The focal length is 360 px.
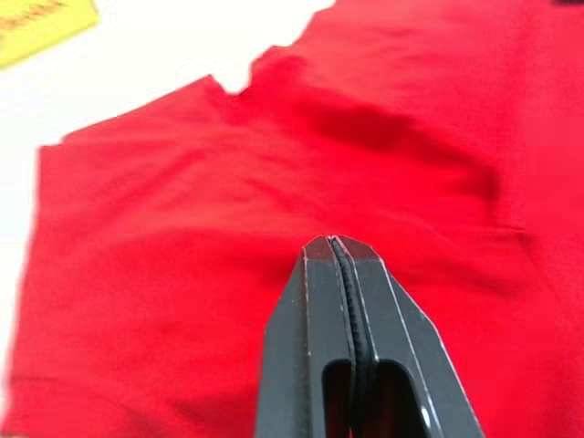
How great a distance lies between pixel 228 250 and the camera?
120 millimetres

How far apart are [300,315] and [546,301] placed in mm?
77

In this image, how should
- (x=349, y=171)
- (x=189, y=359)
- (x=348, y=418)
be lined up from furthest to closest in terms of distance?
1. (x=349, y=171)
2. (x=189, y=359)
3. (x=348, y=418)

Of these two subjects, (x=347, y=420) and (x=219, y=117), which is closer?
(x=347, y=420)

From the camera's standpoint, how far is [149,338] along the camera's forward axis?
0.109 metres

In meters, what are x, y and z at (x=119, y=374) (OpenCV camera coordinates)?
(-0.050, 0.045, 0.103)

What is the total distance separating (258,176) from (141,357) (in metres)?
0.084

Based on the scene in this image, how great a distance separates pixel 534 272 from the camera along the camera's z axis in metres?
0.104

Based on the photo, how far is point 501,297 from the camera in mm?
100

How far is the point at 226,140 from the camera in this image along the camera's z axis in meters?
0.182

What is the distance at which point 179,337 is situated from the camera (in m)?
0.106

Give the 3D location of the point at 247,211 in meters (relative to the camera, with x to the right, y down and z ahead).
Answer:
(-0.017, -0.003, 0.136)

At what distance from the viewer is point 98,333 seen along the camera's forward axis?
4.58 inches

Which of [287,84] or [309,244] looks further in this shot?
[287,84]

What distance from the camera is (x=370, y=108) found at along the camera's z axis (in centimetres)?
16.2

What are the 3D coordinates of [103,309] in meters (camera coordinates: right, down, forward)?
(-0.064, 0.031, 0.121)

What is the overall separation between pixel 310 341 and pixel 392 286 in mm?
22

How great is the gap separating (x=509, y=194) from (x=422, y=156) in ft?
0.113

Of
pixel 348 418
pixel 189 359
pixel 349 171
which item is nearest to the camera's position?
pixel 348 418

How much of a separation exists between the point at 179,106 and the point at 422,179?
148mm

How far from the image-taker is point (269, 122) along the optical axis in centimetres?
18.6

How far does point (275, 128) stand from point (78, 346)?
12.5cm
